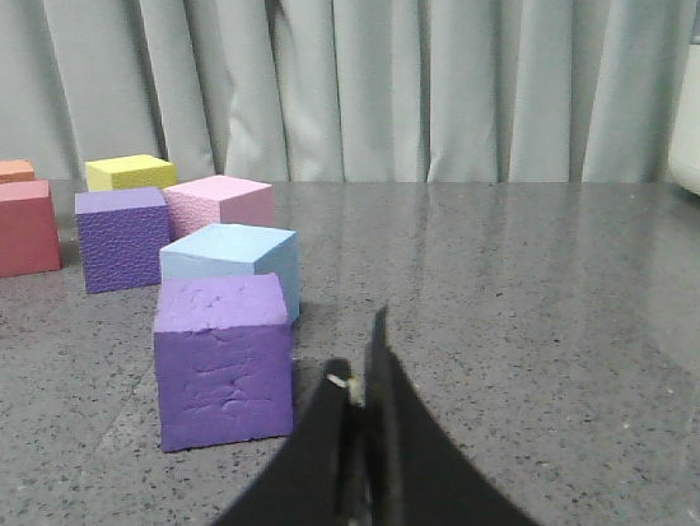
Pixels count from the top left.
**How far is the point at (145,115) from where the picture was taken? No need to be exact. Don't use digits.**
Seven hundred forty-nine millimetres.

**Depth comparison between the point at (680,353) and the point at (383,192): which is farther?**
The point at (383,192).

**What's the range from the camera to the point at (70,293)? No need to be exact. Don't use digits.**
Four hundred fifty-one millimetres.

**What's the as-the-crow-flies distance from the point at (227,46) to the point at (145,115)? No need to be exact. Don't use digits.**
One hundred thirty millimetres.

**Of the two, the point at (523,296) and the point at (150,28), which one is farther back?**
The point at (150,28).

